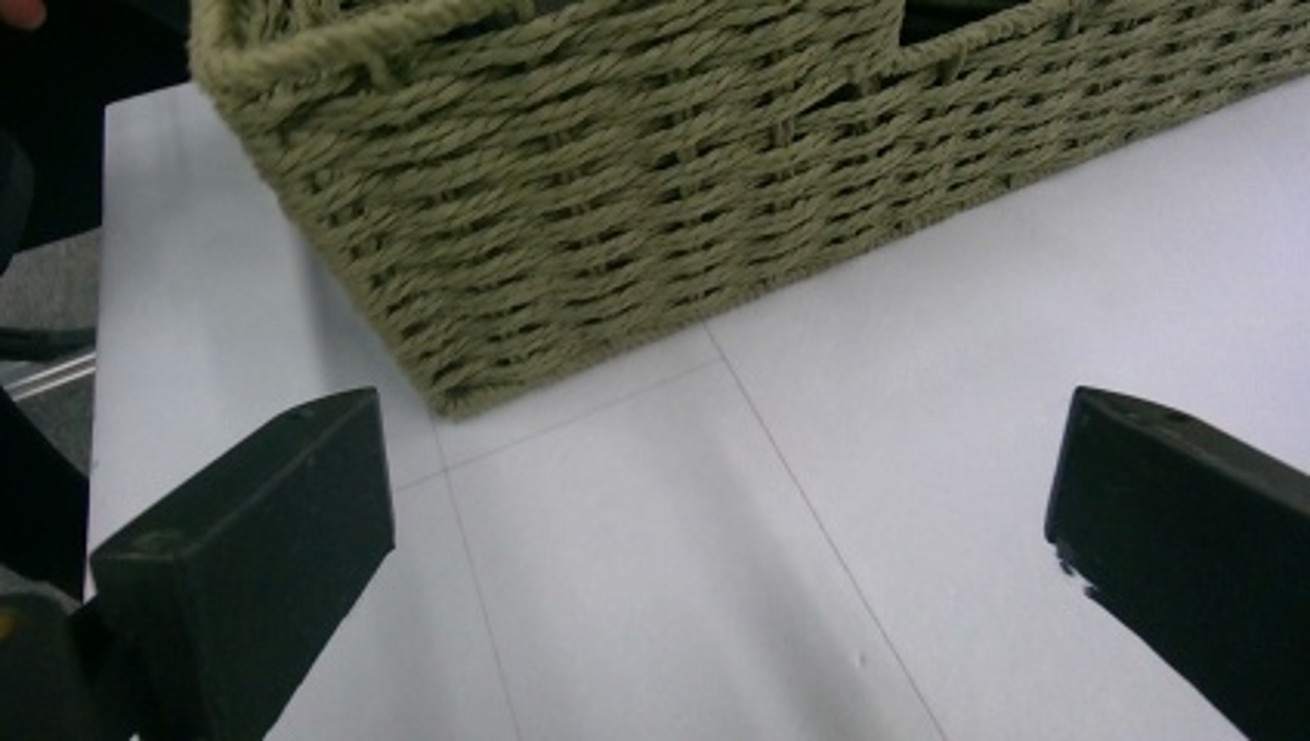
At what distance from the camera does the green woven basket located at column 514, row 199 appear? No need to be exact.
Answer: 15 cm or so.
